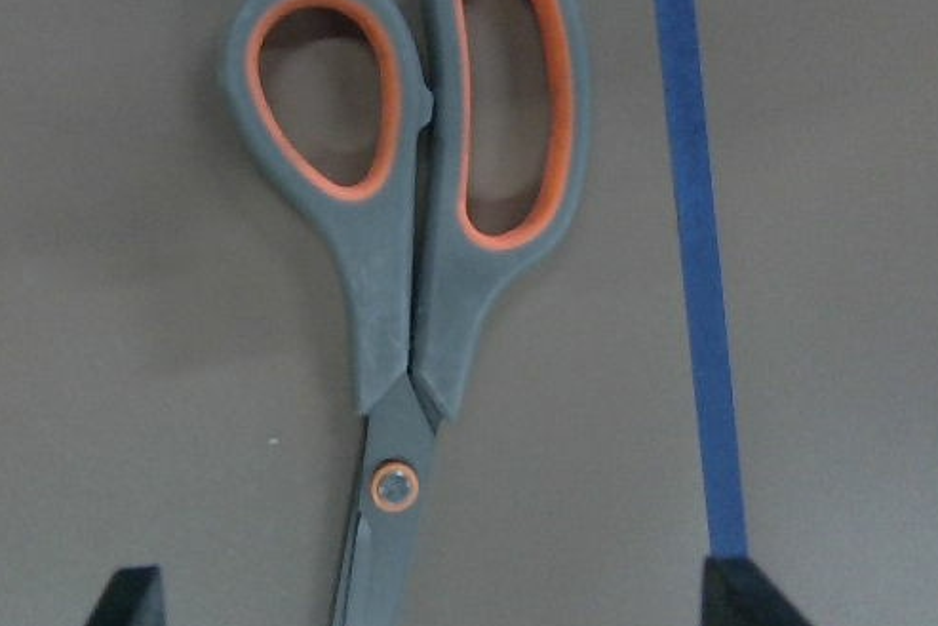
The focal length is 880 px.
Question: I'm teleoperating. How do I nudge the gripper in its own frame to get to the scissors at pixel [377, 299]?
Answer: left 0.009 m; up 0.047 m; forward 0.028 m

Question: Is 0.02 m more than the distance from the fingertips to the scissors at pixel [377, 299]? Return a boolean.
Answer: false

